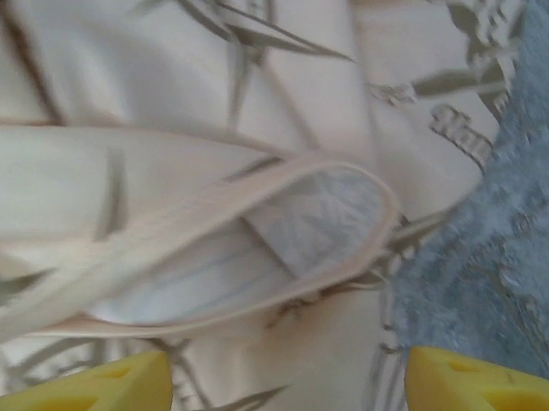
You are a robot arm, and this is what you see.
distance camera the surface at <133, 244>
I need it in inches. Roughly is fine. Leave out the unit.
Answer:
4
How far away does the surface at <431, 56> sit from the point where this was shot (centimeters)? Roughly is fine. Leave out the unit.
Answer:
18
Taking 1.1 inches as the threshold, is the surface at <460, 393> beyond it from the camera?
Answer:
yep
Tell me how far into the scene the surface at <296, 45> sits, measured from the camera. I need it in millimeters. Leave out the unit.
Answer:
162
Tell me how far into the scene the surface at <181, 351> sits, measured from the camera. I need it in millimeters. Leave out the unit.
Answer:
137
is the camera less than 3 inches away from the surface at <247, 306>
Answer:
nope
